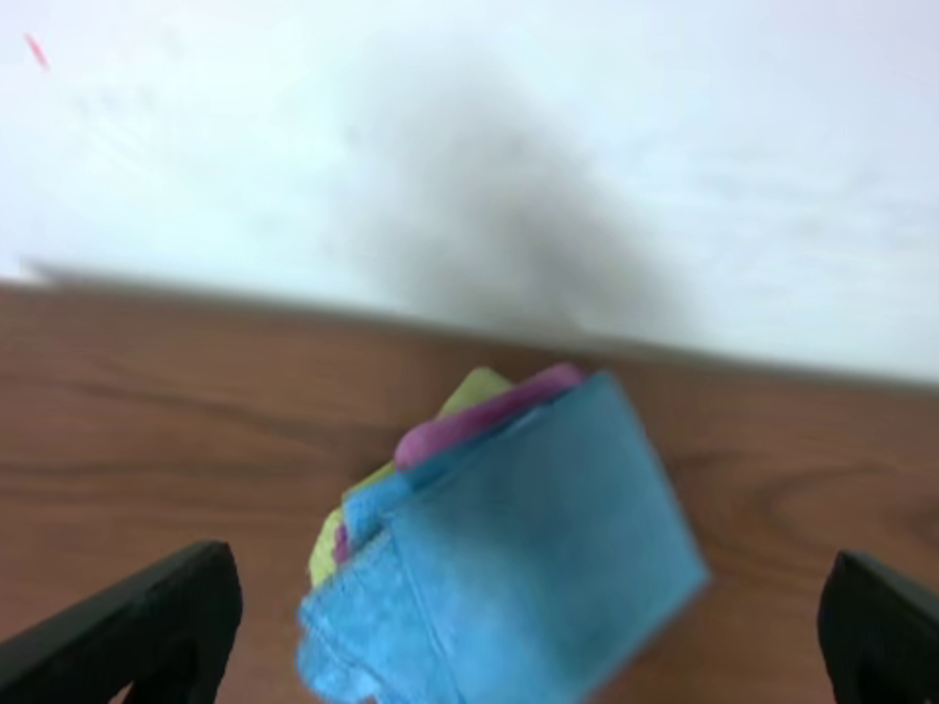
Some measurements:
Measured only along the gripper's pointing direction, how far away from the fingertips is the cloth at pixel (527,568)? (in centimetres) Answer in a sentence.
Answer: The approach-axis offset between the TCP and the cloth at pixel (527,568) is 14.4cm.
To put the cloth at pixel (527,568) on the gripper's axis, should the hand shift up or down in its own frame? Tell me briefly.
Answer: It's down.
